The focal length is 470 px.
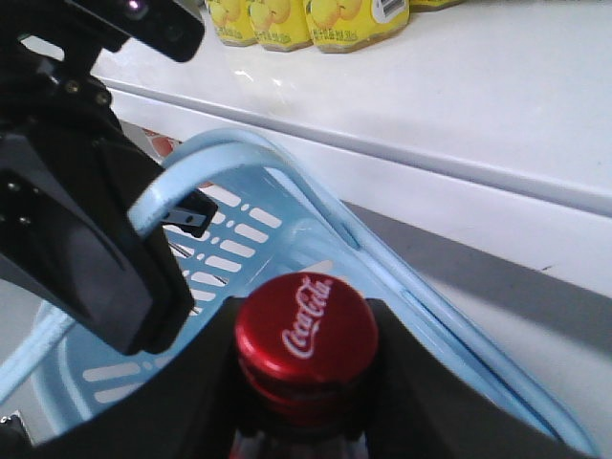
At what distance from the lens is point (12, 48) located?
6.63 inches

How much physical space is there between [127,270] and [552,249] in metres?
0.15

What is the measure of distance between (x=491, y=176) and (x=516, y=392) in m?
0.08

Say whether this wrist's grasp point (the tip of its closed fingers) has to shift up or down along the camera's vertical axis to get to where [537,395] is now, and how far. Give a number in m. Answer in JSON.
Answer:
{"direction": "down", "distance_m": 0.028}

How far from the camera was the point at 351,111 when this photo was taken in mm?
267

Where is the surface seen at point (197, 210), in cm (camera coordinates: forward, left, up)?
(24.4, 5.6, 0.2)

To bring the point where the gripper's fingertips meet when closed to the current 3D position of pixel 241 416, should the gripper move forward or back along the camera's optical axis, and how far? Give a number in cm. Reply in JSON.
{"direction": "back", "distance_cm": 1.9}

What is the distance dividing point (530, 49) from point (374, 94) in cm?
8.8

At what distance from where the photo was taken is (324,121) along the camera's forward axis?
0.871 feet

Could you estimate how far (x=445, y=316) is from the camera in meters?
0.17

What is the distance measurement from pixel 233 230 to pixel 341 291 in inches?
10.10

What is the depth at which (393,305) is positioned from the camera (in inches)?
10.24

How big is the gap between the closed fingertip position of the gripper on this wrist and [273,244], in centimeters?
24.1

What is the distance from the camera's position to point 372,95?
0.28 metres

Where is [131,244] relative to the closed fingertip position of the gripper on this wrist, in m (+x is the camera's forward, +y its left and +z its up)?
(0.018, 0.051, 0.021)

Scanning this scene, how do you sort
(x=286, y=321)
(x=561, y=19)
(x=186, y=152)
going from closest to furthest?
(x=286, y=321), (x=186, y=152), (x=561, y=19)

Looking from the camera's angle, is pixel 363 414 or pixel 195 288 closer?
pixel 363 414

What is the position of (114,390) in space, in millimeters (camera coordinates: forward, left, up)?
(275, 111, -101)

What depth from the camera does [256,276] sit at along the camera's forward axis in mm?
343

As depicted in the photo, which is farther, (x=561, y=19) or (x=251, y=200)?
(x=251, y=200)

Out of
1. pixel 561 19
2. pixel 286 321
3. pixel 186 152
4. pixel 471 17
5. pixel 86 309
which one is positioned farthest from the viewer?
pixel 471 17

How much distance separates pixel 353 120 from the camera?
0.848 feet

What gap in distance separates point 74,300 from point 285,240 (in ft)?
0.76

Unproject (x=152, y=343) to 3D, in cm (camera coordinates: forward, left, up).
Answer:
(13.8, 4.5, -3.7)

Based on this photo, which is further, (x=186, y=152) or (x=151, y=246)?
(x=186, y=152)

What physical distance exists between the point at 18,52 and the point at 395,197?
16.6cm

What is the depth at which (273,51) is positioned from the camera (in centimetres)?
38.3
